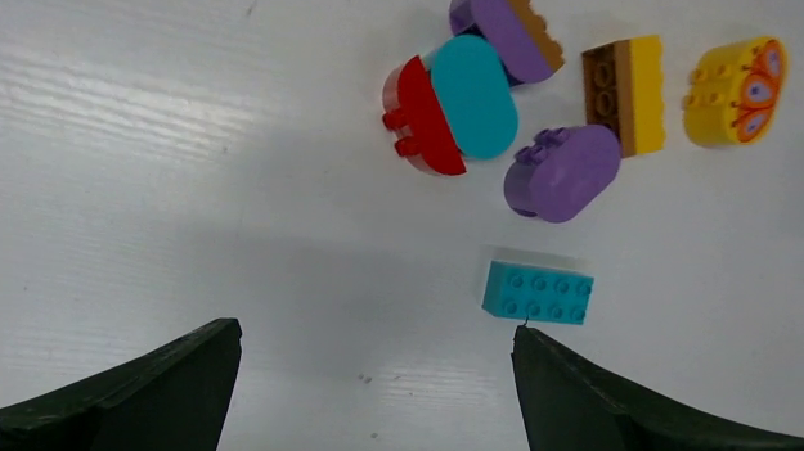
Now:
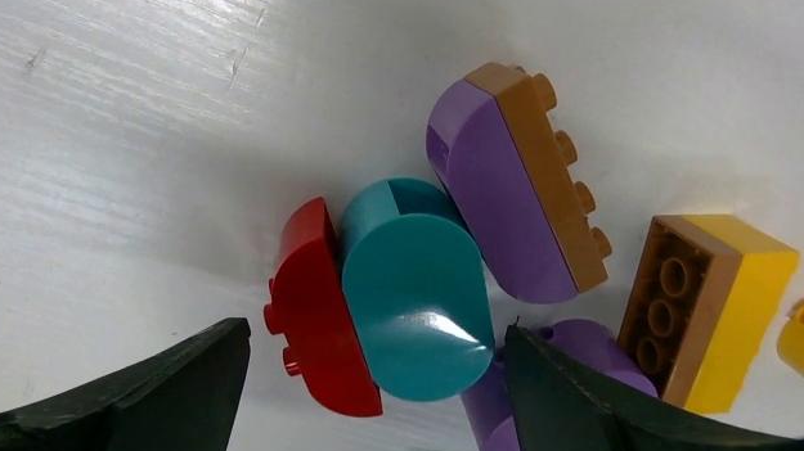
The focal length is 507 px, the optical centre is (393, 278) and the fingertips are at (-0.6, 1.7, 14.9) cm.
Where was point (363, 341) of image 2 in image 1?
[448, 119]
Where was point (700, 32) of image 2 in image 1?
out of view
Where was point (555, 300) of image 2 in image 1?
[542, 78]
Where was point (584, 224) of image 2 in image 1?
[546, 36]
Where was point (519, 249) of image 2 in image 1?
[517, 51]
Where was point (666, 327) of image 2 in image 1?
[609, 105]
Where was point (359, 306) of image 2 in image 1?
[443, 95]
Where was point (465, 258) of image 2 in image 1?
[492, 59]
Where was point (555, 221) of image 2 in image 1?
[531, 34]
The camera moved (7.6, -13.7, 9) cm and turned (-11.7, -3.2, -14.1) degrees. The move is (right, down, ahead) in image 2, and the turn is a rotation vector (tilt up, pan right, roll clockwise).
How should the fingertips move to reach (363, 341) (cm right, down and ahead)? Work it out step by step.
Match in image 1: (448, 119)
Lens distortion: small
Without the rotation = (448, 119) rotated by (11.7, 3.2, 14.1) degrees = (537, 19)
Disparity in y = 19 - 341 = -322 px
Pixels from centre = 19 - 278 = -259 px
Depth = (focal length × move down - pixels from centre × move ahead) / disparity = (507 × (-13.7) - (-259) × 9) / (-322) = (-6945.9 - (-2331)) / (-322) = -4614.9 / (-322) = 14.3 cm
Right of the camera = (x - centre x) × depth / focal length = (363 - 393) × 14.3 / 507 = -0.8 cm
Down from the camera = (y - centre y) × depth / focal length = (341 - 278) × 14.3 / 507 = 1.8 cm
Offset = (right, down, depth) - fingertips = (-0.8, 1.8, 14.3) - (-0.6, 1.7, 14.9) = (-0.2, 0.1, -0.6) cm
Would closing now pinch that exact spot? yes
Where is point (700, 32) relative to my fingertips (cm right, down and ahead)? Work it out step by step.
Match in image 1: out of view, so can't triangulate
Depth by eye ≈ 14.4 cm
Right of the camera = (x - centre x) × depth / focal length = (700 - 393) × 14.4 / 507 = 8.7 cm
Down from the camera = (y - centre y) × depth / focal length = (32 - 278) × 14.4 / 507 = -7.0 cm
Offset = (right, down, depth) - fingertips = (8.7, -7.0, 14.4) - (-0.6, 1.7, 14.9) = (9.3, -8.7, -0.5) cm
Would closing now pinch that exact spot? no
